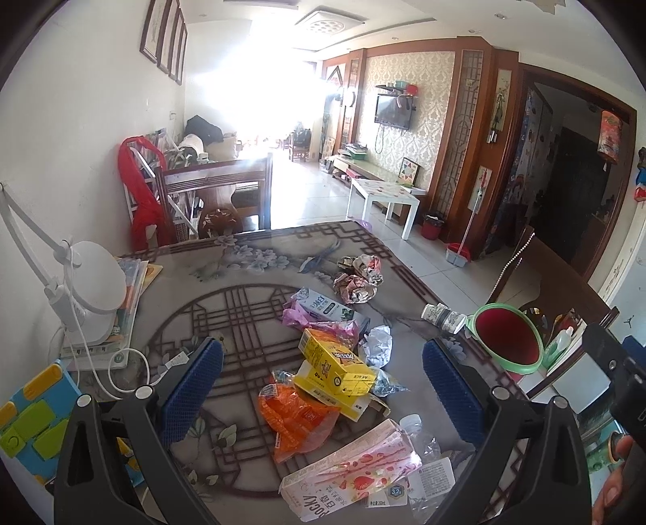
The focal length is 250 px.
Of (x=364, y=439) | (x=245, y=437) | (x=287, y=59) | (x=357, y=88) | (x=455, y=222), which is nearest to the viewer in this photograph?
(x=364, y=439)

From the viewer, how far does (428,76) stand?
2.065 meters

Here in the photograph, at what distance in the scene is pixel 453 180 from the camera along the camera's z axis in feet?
7.394

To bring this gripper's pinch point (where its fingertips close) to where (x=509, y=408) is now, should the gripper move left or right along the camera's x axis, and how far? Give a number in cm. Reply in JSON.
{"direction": "right", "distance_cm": 6.0}

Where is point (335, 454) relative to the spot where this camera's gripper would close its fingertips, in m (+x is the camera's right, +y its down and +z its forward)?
(0.014, 0.170, 0.094)

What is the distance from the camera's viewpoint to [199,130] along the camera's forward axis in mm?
2602

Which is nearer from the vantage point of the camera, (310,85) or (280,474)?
(280,474)

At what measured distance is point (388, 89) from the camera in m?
2.578

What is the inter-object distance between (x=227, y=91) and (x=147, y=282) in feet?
11.434

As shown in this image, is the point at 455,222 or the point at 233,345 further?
the point at 455,222

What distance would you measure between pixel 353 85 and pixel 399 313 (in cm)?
428.6

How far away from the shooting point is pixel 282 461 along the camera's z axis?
0.259 metres

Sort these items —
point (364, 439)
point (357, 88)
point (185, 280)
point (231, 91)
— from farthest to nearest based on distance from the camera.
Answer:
point (357, 88)
point (231, 91)
point (185, 280)
point (364, 439)

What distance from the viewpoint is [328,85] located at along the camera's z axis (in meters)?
4.011

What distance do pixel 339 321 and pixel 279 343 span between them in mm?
113

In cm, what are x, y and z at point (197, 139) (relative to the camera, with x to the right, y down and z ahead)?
(-132.0, -139.5, 209.5)

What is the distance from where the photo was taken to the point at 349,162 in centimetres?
345.5

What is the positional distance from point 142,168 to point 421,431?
4.045 ft

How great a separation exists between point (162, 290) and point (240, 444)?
39.0cm

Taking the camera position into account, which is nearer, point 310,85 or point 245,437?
point 245,437

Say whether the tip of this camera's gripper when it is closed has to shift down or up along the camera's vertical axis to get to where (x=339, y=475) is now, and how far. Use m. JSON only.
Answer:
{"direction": "down", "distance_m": 0.190}

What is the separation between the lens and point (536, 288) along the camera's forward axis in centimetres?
203.0

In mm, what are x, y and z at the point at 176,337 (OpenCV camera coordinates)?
(-275, 123, 397)

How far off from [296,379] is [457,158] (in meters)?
2.656

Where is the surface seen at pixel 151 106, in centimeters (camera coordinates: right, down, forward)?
(-112.3, -108.6, 105.8)

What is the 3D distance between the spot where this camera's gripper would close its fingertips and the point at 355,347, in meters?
0.292

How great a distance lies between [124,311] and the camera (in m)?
0.379
